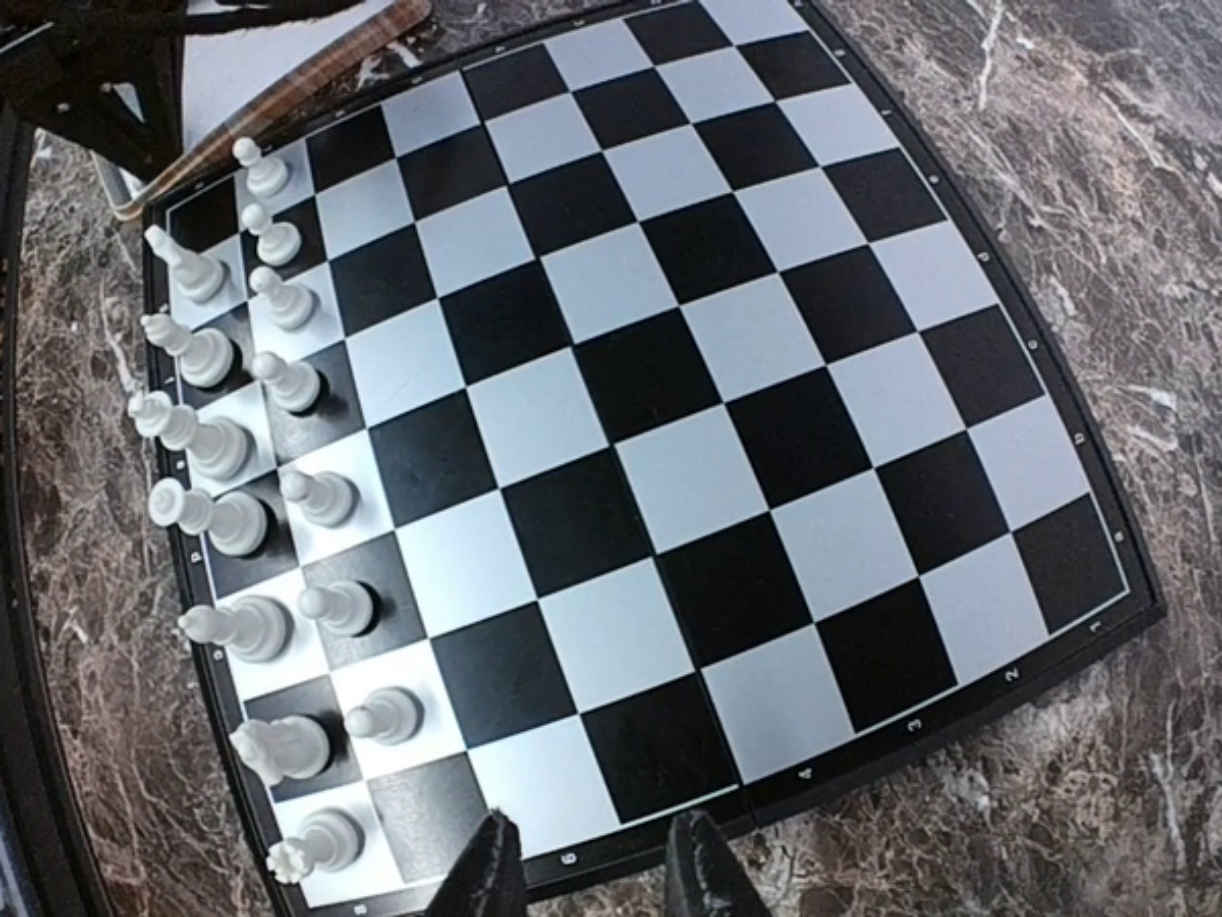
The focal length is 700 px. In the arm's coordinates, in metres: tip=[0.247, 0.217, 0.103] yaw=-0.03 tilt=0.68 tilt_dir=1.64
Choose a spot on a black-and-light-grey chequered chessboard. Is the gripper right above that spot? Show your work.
Black-and-light-grey chequered chessboard: at (703, 418)
Where the gripper would land: (620, 764)
Offset right in the picture ≈ 0.024 m
Offset up in the picture ≈ 0.091 m
Picture right, in the arm's axes = (cos(yaw), sin(yaw)) = (cos(-0.03), sin(-0.03)) = (1.000, -0.030)
Picture up, in the arm's axes = (-sin(yaw), cos(yaw)) = (0.030, 1.000)
Move = offset right × picture right + offset up × picture up = 0.024 × (1.000, -0.030) + 0.091 × (0.030, 1.000) = (0.027, 0.090) m
New position = tip + move = (0.247, 0.217) + (0.027, 0.090) = (0.274, 0.307) m
Distance to move = √(0.027² + 0.090²) = 0.094 m
Lined up (within 0.02 m)? 0.094 ≥ 0.02, so no
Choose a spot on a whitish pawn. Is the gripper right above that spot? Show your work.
Whitish pawn: at (292, 386)
Where the gripper would land: (620, 764)
Offset right in the picture ≈ -0.094 m
Offset up in the picture ≈ 0.103 m
Picture right, in the arm's axes = (cos(yaw), sin(yaw)) = (cos(-0.03), sin(-0.03)) = (1.000, -0.030)
Picture up, in the arm's axes = (-sin(yaw), cos(yaw)) = (0.030, 1.000)
Move = offset right × picture right + offset up × picture up = -0.094 × (1.000, -0.030) + 0.103 × (0.030, 1.000) = (-0.091, 0.106) m
New position = tip + move = (0.247, 0.217) + (-0.091, 0.106) = (0.156, 0.323) m
Distance to move = √((-0.091)² + 0.106²) = 0.140 m
Lined up (within 0.02 m)? 0.140 ≥ 0.02, so no
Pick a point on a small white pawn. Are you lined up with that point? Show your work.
Small white pawn: at (278, 235)
Where the gripper would land: (620, 764)
Offset right in the picture ≈ -0.110 m
Offset up in the picture ≈ 0.159 m
Picture right, in the arm's axes = (cos(yaw), sin(yaw)) = (cos(-0.03), sin(-0.03)) = (1.000, -0.030)
Picture up, in the arm's axes = (-sin(yaw), cos(yaw)) = (0.030, 1.000)
Move = offset right × picture right + offset up × picture up = -0.110 × (1.000, -0.030) + 0.159 × (0.030, 1.000) = (-0.105, 0.162) m
New position = tip + move = (0.247, 0.217) + (-0.105, 0.162) = (0.142, 0.379) m
Distance to move = √((-0.105)² + 0.162²) = 0.193 m
Lined up (within 0.02 m)? 0.193 ≥ 0.02, so no
